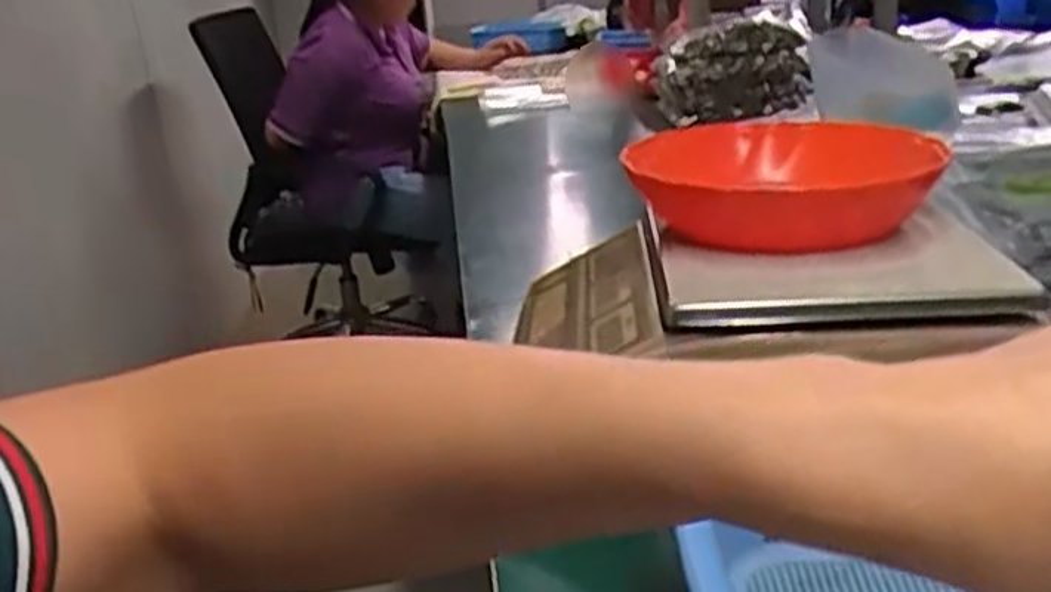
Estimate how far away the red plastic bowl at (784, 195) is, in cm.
69.0
